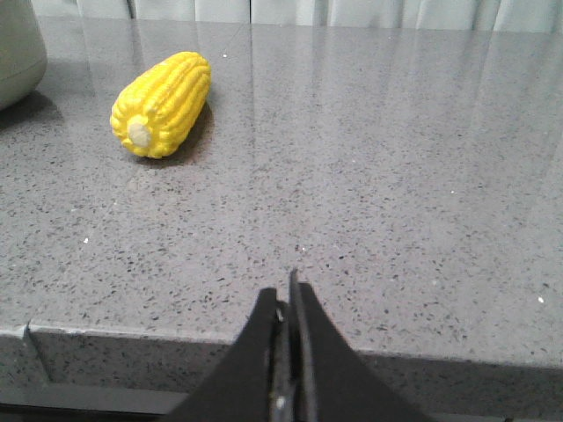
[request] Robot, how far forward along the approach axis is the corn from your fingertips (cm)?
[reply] 18.2 cm in the pointing direction.
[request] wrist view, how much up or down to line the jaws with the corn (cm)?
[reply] Roughly 2.7 cm up.
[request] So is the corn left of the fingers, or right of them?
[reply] Left, as far as I can tell.
